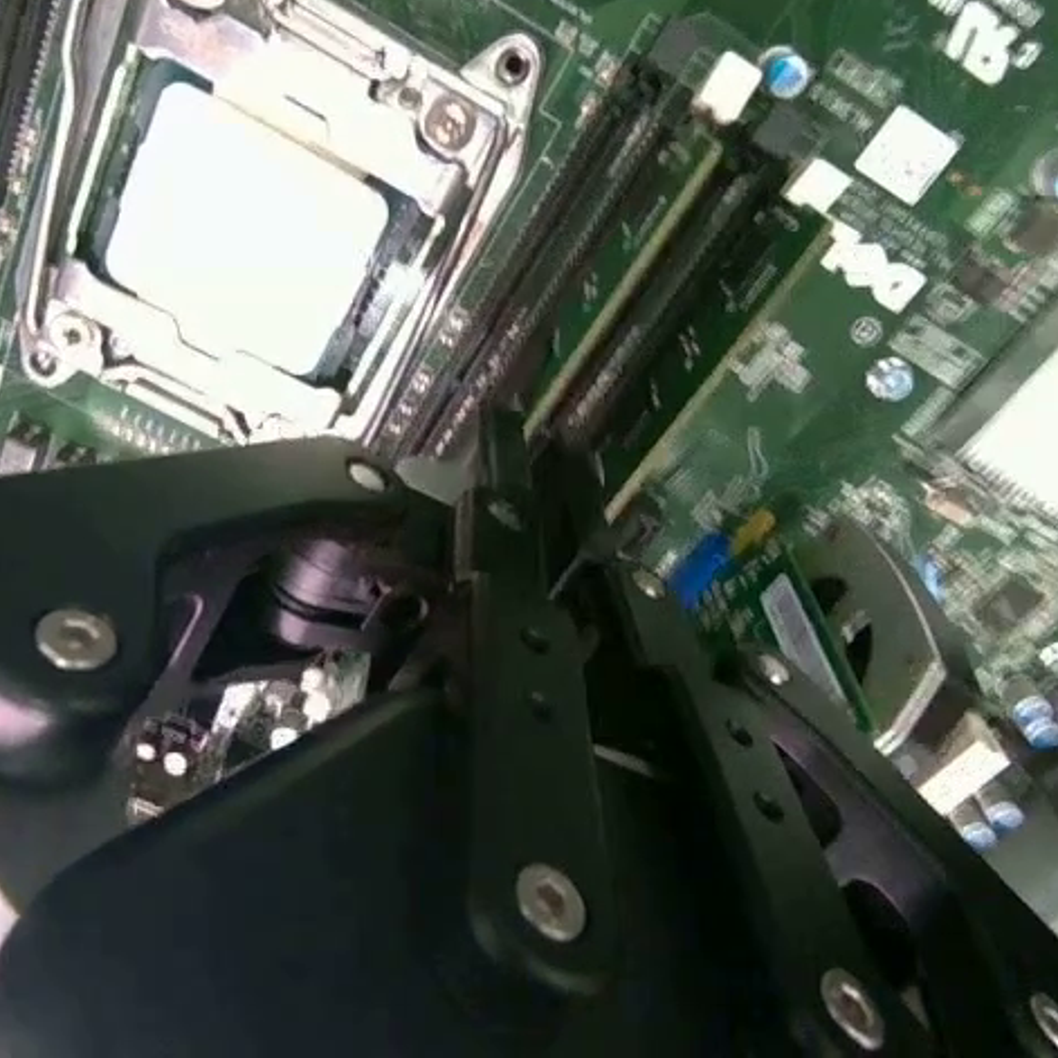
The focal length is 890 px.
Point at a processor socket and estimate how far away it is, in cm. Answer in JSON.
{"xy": [288, 183], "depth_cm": 15.4}
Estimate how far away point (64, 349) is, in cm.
17.5
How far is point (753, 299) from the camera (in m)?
0.14
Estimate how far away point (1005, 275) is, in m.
0.16
